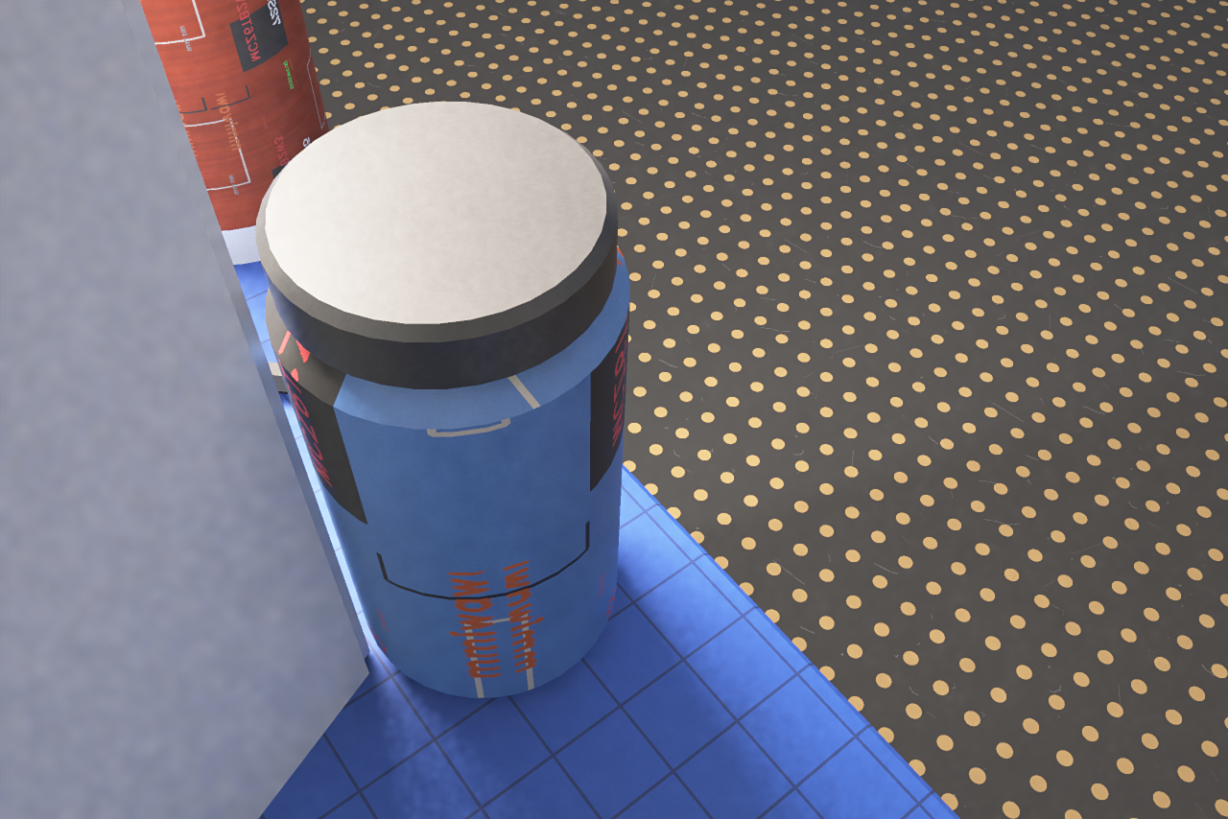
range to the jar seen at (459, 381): 16.7 centimetres
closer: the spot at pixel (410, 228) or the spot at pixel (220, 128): the spot at pixel (410, 228)
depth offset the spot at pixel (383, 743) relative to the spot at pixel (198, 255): 10.2 centimetres
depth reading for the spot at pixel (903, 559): 123.8 centimetres
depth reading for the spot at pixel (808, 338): 145.8 centimetres
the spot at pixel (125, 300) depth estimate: 14.2 centimetres
